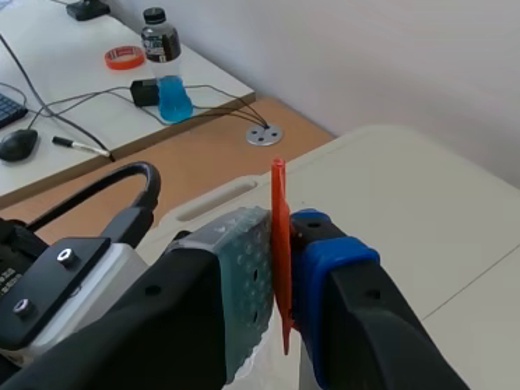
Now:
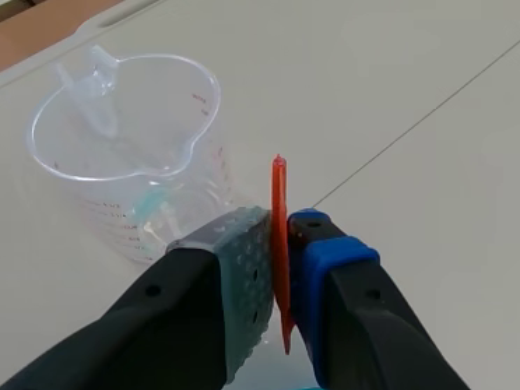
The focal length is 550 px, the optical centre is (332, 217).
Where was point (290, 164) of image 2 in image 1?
hidden
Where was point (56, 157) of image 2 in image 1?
hidden
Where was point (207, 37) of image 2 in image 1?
hidden
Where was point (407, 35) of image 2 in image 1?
[414, 247]
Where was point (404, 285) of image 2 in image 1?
out of view
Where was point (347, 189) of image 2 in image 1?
hidden
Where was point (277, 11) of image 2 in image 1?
hidden
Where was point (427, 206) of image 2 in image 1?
out of view
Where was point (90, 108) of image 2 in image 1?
hidden
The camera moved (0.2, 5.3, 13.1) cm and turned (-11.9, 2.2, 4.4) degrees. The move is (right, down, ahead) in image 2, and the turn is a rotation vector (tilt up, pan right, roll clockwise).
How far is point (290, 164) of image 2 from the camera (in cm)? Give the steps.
In image 1: hidden, so can't triangulate
Depth by eye ≈ 36.7 cm
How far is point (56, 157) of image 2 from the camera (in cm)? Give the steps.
In image 1: hidden, so can't triangulate
Depth by eye ≈ 27.8 cm
